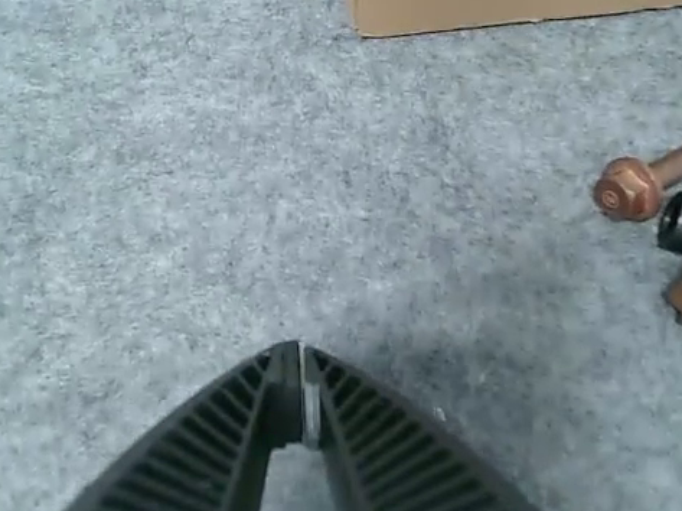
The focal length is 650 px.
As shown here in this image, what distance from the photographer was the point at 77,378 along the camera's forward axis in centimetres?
17.8

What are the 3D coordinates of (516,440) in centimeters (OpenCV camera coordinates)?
(4.6, 4.9, 17.2)

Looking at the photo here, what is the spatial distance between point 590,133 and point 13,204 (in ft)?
0.62

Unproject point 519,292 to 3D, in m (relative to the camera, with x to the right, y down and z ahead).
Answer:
(0.053, 0.011, 0.192)

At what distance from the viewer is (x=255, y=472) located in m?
0.10

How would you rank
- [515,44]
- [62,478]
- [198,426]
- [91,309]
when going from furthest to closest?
[515,44]
[91,309]
[62,478]
[198,426]

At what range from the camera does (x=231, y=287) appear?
0.19 metres

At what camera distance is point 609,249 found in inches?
7.83

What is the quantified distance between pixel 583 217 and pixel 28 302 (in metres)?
0.17

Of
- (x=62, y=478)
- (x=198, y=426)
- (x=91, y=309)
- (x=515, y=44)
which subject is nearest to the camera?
(x=198, y=426)

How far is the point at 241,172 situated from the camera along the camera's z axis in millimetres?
210

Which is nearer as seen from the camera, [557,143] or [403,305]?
[403,305]

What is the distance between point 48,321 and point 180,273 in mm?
39

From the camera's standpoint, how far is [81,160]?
0.692 feet

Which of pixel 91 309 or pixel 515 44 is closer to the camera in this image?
pixel 91 309

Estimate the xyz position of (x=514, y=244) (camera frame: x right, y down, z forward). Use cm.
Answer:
(5.3, -0.3, 19.9)

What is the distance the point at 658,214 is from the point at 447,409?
0.307ft

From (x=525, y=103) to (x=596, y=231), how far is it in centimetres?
5.3

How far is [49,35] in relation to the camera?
0.24 metres

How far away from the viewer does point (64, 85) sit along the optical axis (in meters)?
0.23

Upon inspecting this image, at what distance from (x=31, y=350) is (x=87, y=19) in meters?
0.13

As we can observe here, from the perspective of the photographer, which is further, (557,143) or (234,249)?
(557,143)

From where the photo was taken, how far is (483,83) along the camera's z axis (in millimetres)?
229
